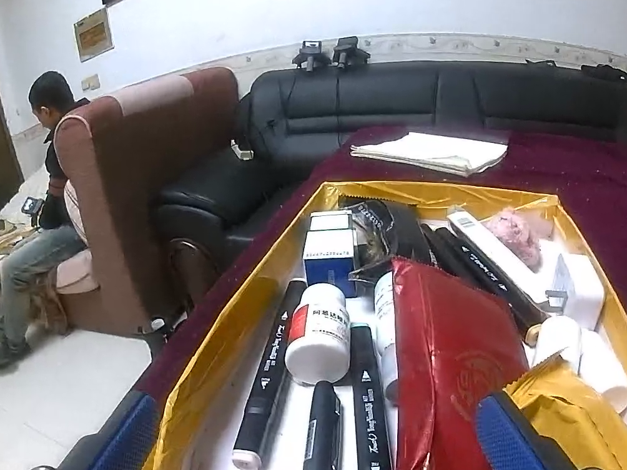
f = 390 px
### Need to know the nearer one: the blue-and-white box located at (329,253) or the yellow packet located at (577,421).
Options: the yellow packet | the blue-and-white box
the yellow packet

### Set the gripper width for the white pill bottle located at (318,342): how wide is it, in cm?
3.2 cm

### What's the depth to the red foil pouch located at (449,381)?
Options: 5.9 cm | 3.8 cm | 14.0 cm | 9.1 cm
14.0 cm

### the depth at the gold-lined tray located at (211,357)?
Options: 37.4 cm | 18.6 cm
18.6 cm

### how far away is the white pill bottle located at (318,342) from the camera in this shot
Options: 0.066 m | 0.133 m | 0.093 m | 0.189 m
0.189 m

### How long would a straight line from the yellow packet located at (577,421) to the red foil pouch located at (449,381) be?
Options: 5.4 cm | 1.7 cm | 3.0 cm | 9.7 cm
5.4 cm

